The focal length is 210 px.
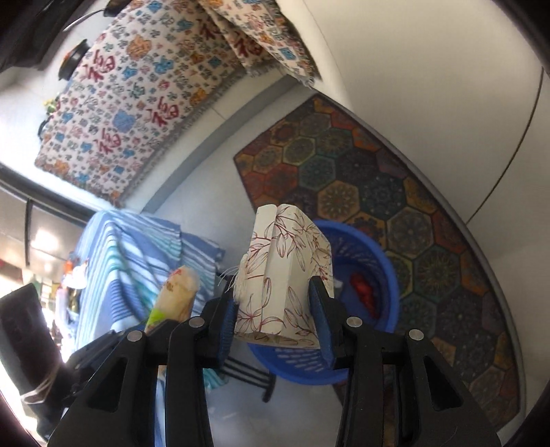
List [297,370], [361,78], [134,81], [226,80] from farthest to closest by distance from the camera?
[226,80]
[134,81]
[361,78]
[297,370]

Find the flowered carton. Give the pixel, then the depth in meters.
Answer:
(285, 271), 0.100 meters

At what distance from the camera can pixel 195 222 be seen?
88.9cm

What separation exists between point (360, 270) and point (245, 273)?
1.382 feet

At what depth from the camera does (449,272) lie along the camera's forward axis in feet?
1.241

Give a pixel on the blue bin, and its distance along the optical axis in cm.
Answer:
(381, 258), 25.4 cm

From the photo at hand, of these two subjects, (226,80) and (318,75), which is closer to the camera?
(318,75)

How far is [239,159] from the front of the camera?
0.879 m

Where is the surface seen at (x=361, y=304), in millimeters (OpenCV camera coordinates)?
(208, 181, 442)

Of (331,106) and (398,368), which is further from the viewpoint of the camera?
(331,106)

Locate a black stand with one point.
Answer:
[254, 374]

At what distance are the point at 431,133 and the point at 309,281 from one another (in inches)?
13.91

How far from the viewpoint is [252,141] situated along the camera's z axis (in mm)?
877

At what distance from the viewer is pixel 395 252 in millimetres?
469

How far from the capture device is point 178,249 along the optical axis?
0.484m

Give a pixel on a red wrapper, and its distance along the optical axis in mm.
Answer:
(364, 292), 443 mm

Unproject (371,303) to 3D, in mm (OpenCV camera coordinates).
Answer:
(229, 174, 427)

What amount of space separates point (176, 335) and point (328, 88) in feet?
2.299

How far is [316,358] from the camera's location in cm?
32.6

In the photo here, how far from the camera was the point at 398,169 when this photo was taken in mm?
522

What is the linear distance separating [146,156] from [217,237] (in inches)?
19.91
